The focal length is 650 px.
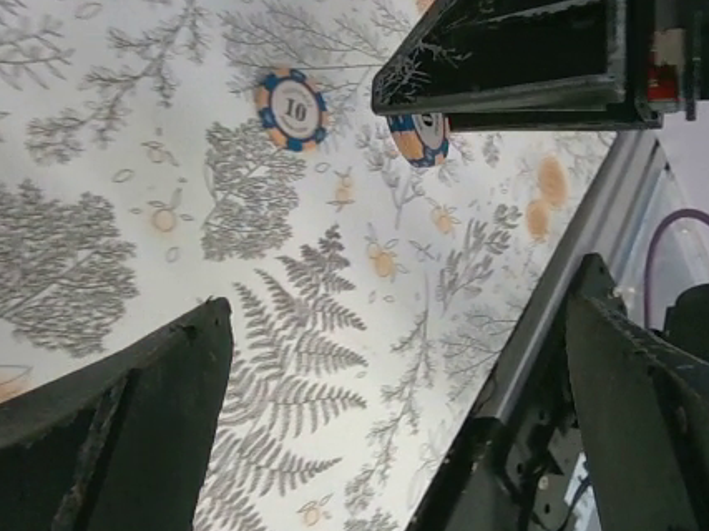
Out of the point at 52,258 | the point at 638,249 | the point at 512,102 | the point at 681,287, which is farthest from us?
the point at 681,287

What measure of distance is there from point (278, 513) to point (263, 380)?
5.6cm

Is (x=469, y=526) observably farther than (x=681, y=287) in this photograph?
No

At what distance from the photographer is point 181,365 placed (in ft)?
0.39

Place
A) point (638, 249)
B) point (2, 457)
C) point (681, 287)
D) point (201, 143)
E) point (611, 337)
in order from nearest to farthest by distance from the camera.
1. point (2, 457)
2. point (611, 337)
3. point (201, 143)
4. point (638, 249)
5. point (681, 287)

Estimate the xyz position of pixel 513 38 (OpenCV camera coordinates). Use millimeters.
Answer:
(46, -66, 184)

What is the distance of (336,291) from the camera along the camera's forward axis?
317 mm

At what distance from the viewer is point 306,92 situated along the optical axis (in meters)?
0.32

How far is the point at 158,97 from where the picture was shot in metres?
0.26

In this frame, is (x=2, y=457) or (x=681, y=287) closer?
(x=2, y=457)

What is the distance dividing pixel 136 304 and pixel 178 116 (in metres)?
0.08

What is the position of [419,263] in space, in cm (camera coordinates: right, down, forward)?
(3.6, -0.2, 36.1)

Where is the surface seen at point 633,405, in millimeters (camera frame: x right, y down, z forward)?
(45, 23, 103)

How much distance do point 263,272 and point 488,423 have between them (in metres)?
0.18

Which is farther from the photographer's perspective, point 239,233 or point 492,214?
point 492,214

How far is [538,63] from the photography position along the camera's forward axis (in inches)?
7.08

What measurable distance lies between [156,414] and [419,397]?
0.25m

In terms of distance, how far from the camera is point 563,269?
46.9cm

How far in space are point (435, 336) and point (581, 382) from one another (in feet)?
0.75

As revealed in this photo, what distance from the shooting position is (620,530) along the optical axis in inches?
4.42

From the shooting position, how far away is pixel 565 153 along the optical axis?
1.606 feet

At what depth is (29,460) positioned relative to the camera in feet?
0.24

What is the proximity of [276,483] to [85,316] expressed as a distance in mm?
107
